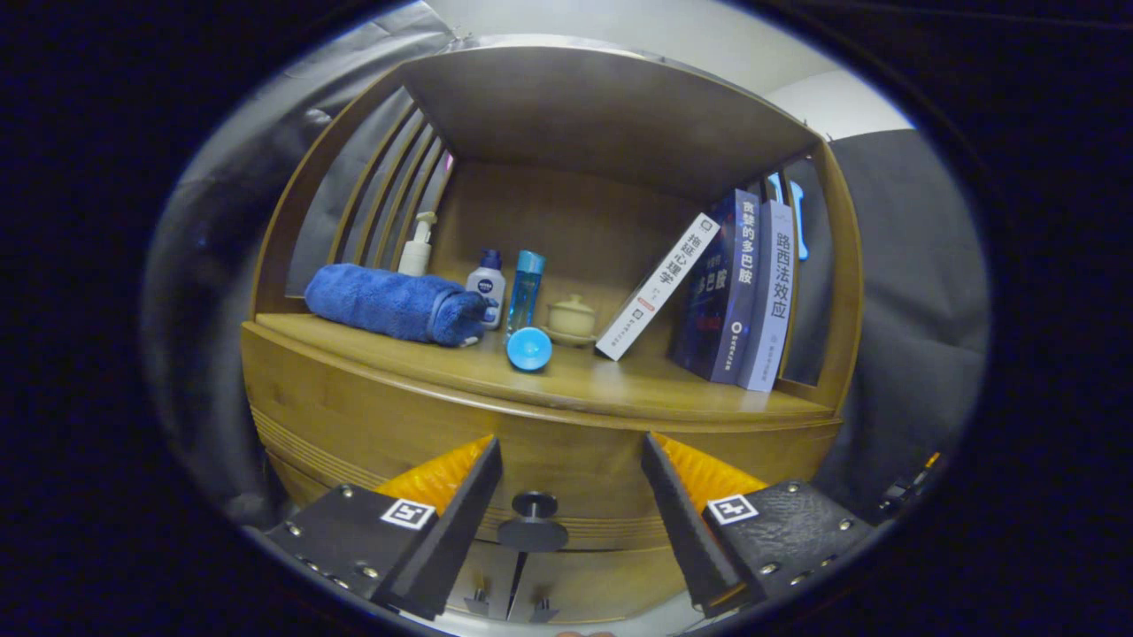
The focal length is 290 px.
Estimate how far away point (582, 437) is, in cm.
15.0
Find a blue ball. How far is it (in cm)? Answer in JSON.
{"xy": [529, 349], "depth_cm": 20.8}
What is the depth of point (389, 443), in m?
0.138
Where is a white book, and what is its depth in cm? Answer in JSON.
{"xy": [657, 287], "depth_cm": 33.4}
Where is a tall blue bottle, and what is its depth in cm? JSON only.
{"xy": [525, 293], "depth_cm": 41.9}
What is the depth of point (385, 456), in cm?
13.7
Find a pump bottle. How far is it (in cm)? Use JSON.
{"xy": [416, 248], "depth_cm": 38.3}
